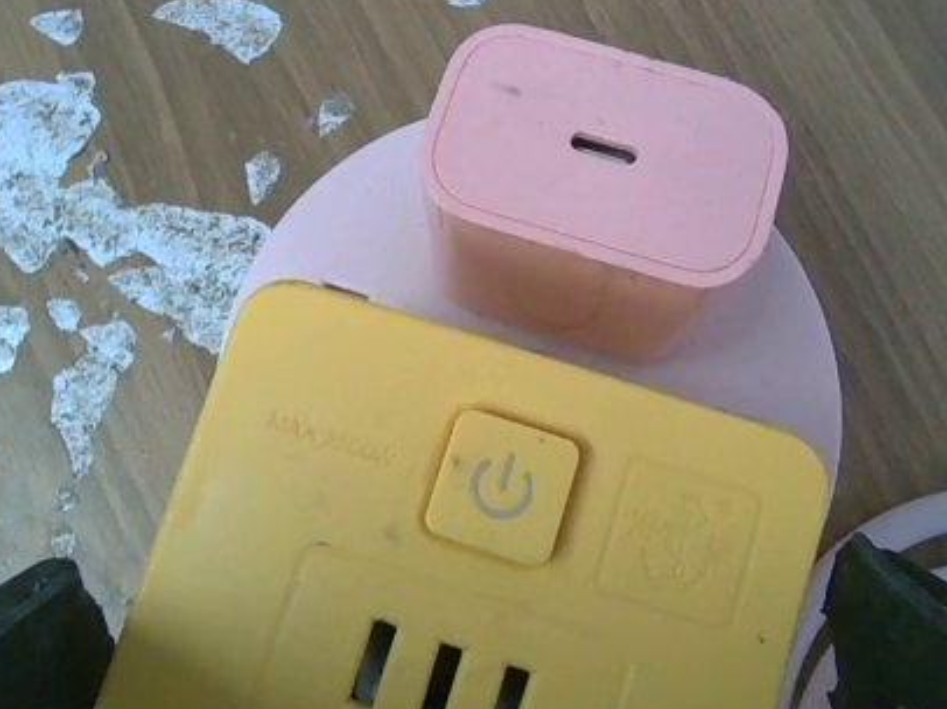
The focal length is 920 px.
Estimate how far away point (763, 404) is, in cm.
13.4
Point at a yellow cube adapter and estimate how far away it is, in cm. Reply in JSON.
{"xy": [474, 586], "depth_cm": 8.2}
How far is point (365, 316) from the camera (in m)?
0.09
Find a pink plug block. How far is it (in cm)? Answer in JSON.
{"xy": [605, 183], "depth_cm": 10.8}
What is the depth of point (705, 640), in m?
0.08
